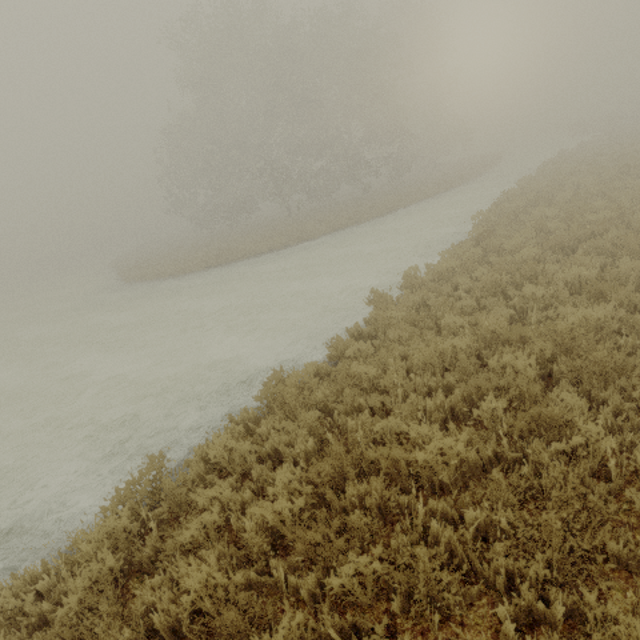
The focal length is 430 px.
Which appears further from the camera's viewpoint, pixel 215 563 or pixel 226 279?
pixel 226 279

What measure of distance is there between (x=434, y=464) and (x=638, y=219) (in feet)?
30.1

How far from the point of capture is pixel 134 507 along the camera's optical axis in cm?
501

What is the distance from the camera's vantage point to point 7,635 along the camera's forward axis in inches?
154

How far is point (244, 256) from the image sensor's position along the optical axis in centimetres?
2579

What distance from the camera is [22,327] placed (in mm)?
24520

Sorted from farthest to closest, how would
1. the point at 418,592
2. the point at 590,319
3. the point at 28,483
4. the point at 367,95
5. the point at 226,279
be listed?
1. the point at 367,95
2. the point at 226,279
3. the point at 28,483
4. the point at 590,319
5. the point at 418,592

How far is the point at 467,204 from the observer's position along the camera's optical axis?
23957 mm

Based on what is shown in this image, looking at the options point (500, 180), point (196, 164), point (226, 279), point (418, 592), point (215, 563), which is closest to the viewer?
point (418, 592)

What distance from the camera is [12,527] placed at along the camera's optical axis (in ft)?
21.4

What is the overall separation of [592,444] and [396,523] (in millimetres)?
2098

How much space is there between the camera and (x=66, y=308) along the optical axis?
2647cm

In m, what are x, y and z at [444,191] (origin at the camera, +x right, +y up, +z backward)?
(9.32, 9.48, -31.78)

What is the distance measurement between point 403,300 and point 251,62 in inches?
1299

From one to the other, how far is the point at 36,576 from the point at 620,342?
25.7 ft

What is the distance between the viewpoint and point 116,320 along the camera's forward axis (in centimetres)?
1931

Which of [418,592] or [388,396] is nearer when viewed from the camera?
[418,592]

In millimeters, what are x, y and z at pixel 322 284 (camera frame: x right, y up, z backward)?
(114, 1287, -16034)

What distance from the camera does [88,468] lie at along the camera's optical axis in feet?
25.1

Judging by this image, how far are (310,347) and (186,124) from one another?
33995 millimetres

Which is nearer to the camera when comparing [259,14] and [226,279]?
[226,279]
